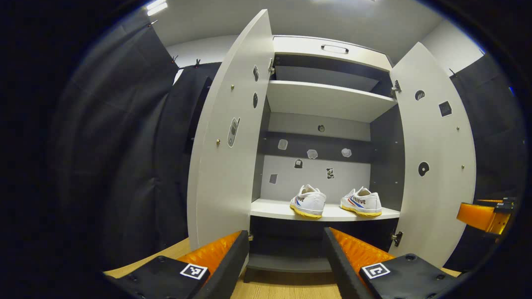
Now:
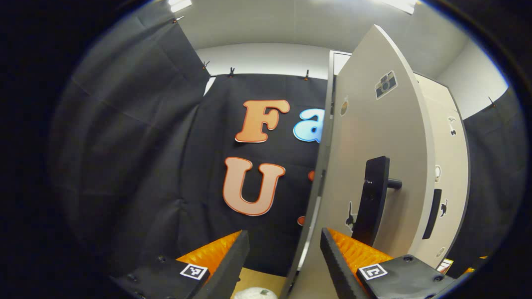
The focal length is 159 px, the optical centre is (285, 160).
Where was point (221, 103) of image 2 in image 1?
[187, 91]
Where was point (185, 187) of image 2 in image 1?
[159, 165]
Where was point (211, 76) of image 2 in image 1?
[180, 68]
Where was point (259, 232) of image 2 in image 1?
hidden
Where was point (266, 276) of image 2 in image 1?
hidden
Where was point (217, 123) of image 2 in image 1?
[183, 108]
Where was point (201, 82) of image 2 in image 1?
[170, 74]
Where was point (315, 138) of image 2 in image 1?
hidden
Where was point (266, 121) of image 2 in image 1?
hidden
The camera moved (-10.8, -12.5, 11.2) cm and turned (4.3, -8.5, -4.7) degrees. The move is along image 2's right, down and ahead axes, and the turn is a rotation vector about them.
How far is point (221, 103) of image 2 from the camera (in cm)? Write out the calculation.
In image 1: (187, 91)
Lens distortion: too large to triangulate
Depth by eye: about 92.3 cm
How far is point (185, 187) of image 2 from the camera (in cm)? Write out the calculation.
In image 1: (159, 165)
Lens distortion: too large to triangulate
Depth by eye: about 71.7 cm
